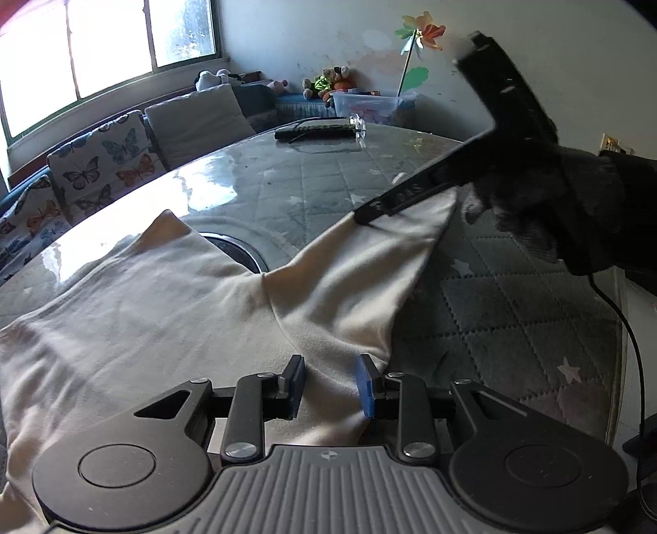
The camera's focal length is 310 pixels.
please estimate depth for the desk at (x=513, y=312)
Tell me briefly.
The depth of the desk at (x=513, y=312) is 0.200 m.
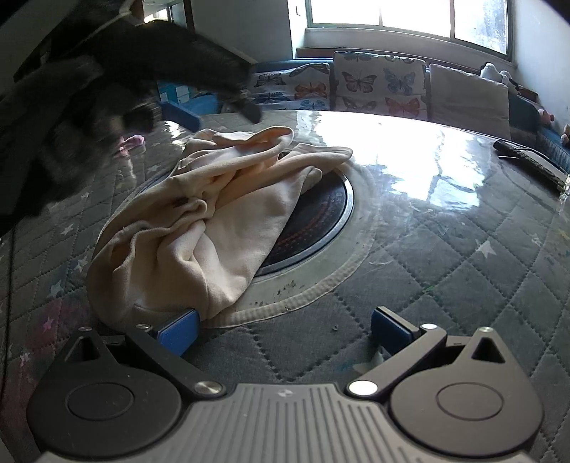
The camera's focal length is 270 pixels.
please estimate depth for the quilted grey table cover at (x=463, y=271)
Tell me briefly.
The depth of the quilted grey table cover at (x=463, y=271) is 0.176 m.
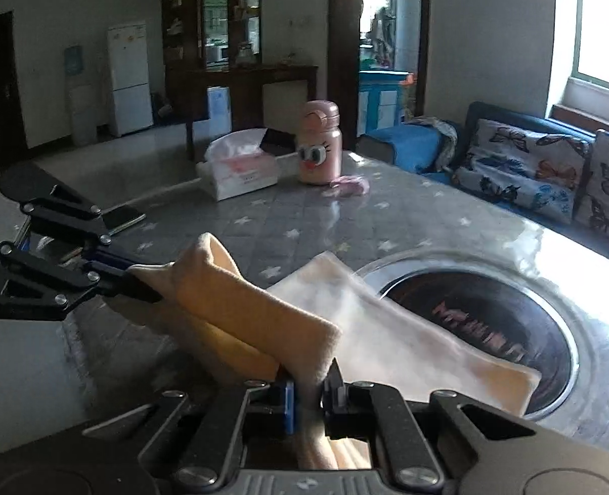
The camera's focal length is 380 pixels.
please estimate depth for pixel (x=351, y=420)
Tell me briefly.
The depth of pixel (x=351, y=420) is 0.089 m.
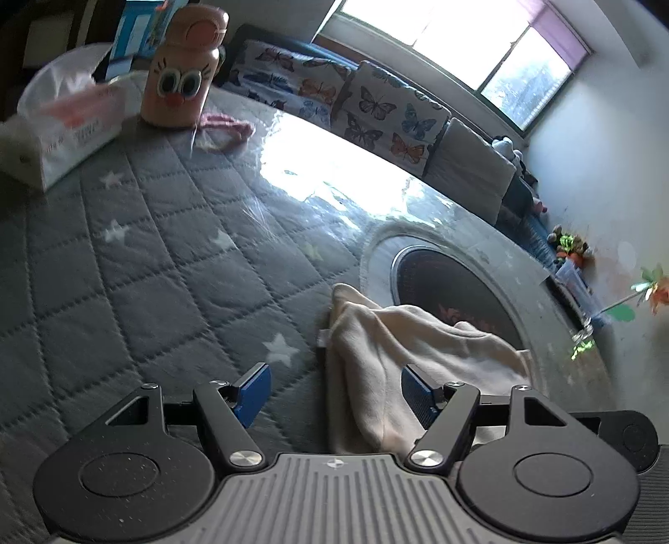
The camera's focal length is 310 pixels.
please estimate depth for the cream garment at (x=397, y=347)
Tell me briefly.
The depth of the cream garment at (x=397, y=347) is 0.213 m.
